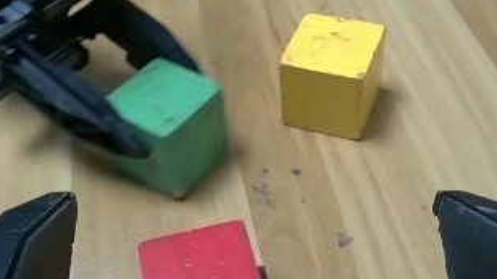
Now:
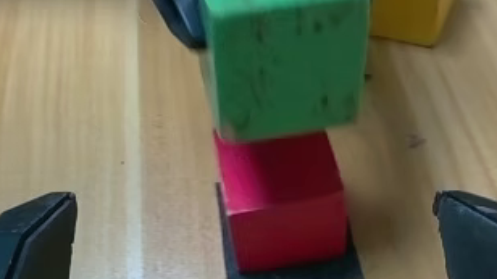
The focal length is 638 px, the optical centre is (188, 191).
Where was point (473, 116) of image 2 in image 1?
[398, 212]
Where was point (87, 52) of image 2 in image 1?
[20, 148]
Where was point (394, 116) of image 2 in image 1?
[322, 214]
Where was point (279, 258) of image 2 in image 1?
out of view
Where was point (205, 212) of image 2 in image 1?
out of view
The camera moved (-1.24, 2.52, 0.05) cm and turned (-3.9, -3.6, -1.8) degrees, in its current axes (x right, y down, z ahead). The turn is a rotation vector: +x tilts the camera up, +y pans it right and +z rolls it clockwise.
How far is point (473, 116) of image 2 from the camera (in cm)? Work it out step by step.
Same point in image 1: (398, 212)
Lens distortion: small
With the camera's turn undone = (398, 212) rotated by (3.9, 3.6, 1.8) degrees = (443, 176)
Disparity in y = 176 - 116 = 60 px
Pixels from centre = 176 - 191 = -15 px
Depth = (focal length * move down - pixels from centre * move ahead) / disparity = (638 * 2.52 - (-15) * 0.05) / 60 = (1607.76 - (-0.75)) / 60 = 1608.51 / 60 = 26.8 cm
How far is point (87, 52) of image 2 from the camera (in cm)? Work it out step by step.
Same point in image 1: (20, 148)
Lens distortion: small
With the camera's turn undone = (20, 148) rotated by (3.9, 3.6, 1.8) degrees = (63, 100)
Disparity in y = 100 - 52 = 48 px
Pixels from centre = 100 - 191 = -91 px
Depth = (focal length * move down - pixels from centre * move ahead) / disparity = (638 * 2.52 - (-91) * 0.05) / 48 = (1607.76 - (-4.55)) / 48 = 1612.31 / 48 = 33.6 cm
